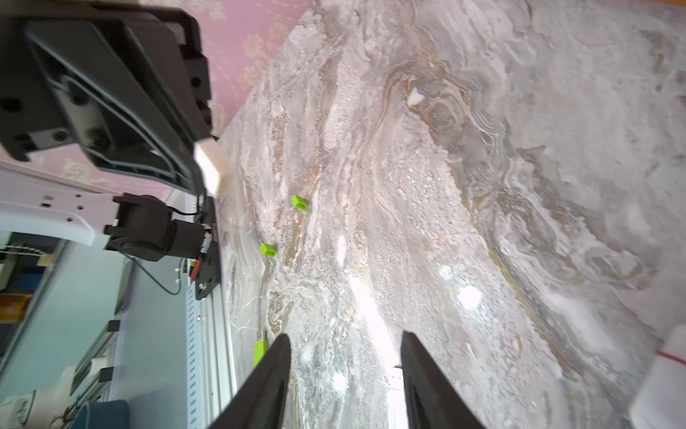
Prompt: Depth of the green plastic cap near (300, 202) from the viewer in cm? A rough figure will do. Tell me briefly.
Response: Roughly 32 cm from the viewpoint.

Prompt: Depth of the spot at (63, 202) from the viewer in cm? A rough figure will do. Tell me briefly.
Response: Roughly 31 cm from the viewpoint.

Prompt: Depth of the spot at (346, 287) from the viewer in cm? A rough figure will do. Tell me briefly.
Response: Roughly 26 cm from the viewpoint.

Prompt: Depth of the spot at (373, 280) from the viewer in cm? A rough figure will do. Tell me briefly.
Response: Roughly 24 cm from the viewpoint.

